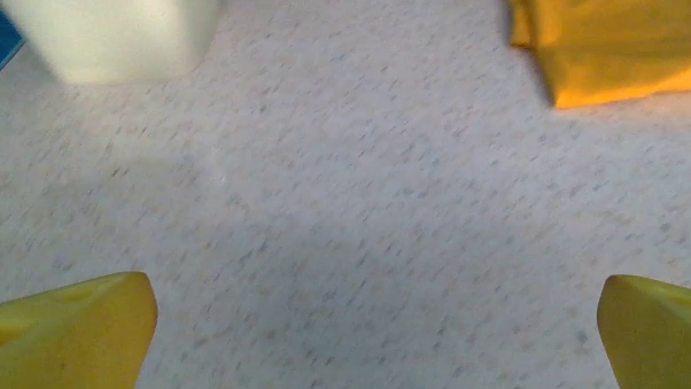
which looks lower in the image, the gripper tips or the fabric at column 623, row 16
the gripper tips
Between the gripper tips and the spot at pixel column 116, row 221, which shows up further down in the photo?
the gripper tips
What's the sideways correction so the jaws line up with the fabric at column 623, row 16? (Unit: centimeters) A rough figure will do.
right by 19
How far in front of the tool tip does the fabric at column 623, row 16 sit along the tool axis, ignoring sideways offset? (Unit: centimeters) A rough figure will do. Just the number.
29
